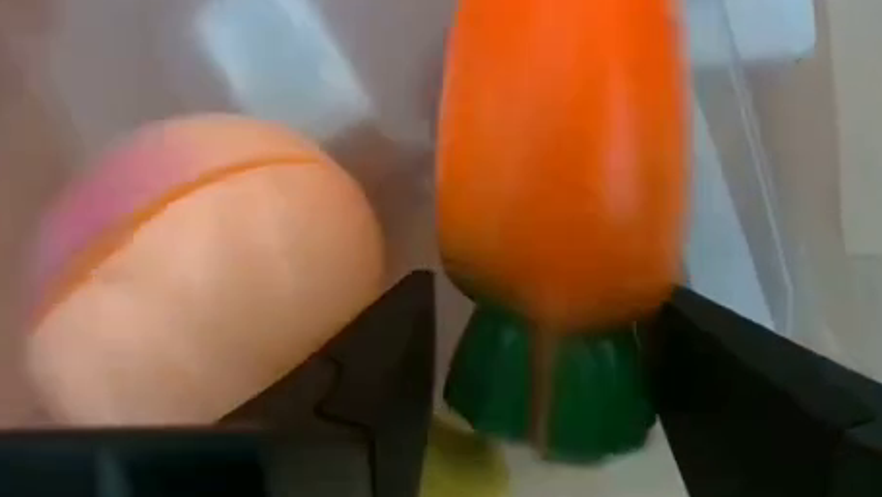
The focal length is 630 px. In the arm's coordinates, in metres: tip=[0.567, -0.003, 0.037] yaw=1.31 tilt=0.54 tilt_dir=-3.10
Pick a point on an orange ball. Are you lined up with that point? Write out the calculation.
Orange ball: pixel (209, 246)
Spot straight below the gripper: (528, 302)
Offset right in the image ≈ -0.043 m
Offset up in the image ≈ 0.008 m
Image right, in the arm's axes = (cos(yaw), sin(yaw)) = (cos(1.31), sin(1.31)) = (0.258, 0.966)
Image up, in the arm's axes = (-sin(yaw), cos(yaw)) = (-0.966, 0.258)
Move = offset right × image right + offset up × image up = -0.043 × (0.258, 0.966) + 0.008 × (-0.966, 0.258) = (-0.019, -0.039) m
Target = tip + move = (0.567, -0.003) + (-0.019, -0.039) = (0.548, -0.042) m
Distance to move = √((-0.019)² + (-0.039)²) = 0.043 m
Lined up (within 0.02 m)? 0.043 ≥ 0.02, so no
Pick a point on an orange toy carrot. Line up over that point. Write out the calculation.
Orange toy carrot: pixel (561, 173)
Spot straight below the gripper: (528, 302)
Offset right in the image ≈ 0.006 m
Offset up in the image ≈ 0.017 m
Image right, in the arm's axes = (cos(yaw), sin(yaw)) = (cos(1.31), sin(1.31)) = (0.258, 0.966)
Image up, in the arm's axes = (-sin(yaw), cos(yaw)) = (-0.966, 0.258)
Move = offset right × image right + offset up × image up = 0.006 × (0.258, 0.966) + 0.017 × (-0.966, 0.258) = (-0.015, 0.010) m
Target = tip + move = (0.567, -0.003) + (-0.015, 0.010) = (0.552, 0.007) m
Distance to move = √((-0.015)² + 0.010²) = 0.018 m
Lined up already (within 0.02 m)? 0.018 < 0.02, so yes
